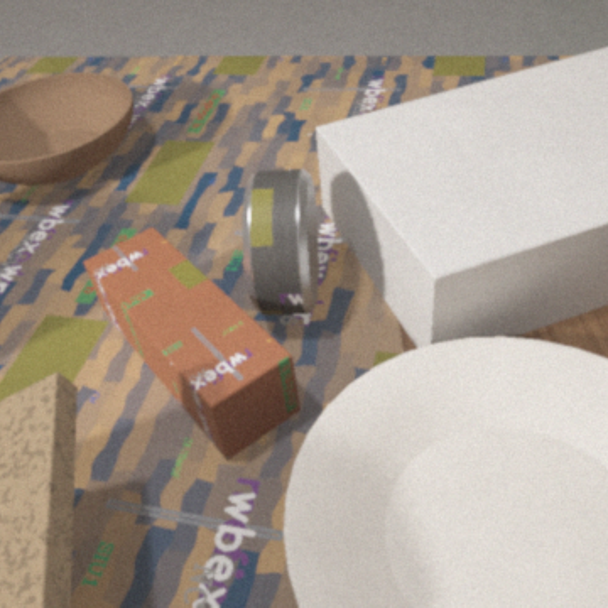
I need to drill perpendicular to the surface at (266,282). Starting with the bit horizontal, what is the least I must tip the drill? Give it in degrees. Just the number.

8

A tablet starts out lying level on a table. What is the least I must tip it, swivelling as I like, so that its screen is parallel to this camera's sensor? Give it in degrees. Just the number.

46

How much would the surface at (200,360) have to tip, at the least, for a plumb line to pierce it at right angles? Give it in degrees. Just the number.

0

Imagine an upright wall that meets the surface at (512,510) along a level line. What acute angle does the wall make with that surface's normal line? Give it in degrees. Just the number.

0

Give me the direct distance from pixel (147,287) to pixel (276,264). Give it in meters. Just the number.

0.076

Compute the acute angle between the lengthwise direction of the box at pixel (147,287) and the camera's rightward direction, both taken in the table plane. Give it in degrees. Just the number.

52

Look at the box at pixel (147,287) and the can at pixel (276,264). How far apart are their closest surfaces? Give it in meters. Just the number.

0.013

